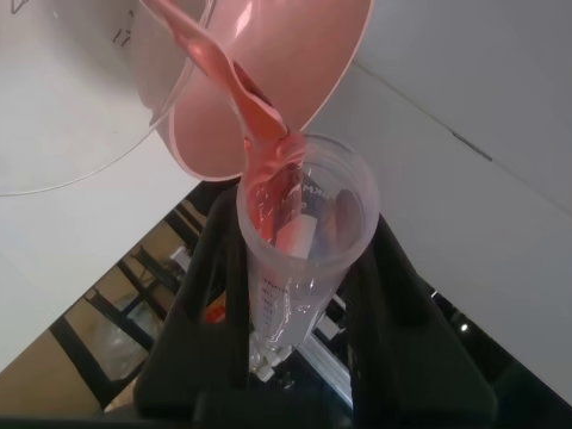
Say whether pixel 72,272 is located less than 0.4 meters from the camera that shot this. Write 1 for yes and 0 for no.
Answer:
1
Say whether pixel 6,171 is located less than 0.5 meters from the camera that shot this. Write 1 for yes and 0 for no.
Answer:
1
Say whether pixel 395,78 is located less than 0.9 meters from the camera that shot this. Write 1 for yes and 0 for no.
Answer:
1
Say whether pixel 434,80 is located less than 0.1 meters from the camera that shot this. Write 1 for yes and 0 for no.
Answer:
0
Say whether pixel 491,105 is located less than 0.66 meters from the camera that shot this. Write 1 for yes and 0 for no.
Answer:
1
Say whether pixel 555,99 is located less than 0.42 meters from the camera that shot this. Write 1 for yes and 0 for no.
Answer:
1
